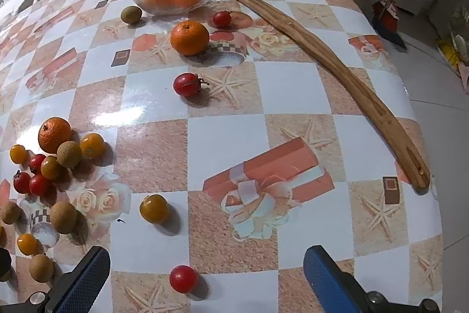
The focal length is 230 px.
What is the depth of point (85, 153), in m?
0.181
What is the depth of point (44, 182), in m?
0.179
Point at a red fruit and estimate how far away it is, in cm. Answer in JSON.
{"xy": [187, 85], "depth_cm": 18.1}
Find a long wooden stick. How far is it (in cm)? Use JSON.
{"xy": [387, 125], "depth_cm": 16.1}
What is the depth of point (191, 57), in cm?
21.0
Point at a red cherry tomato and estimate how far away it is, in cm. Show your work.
Location: (183, 277)
Endpoints: (170, 272), (195, 285)
Apparent size = √((195 − 170)² + (285 − 272)²) = 28 px
Physical size ≈ 1.9 cm
Depth = focal length × physical size ÷ apparent size = 230 × 1.9 ÷ 28 = 15.6 cm
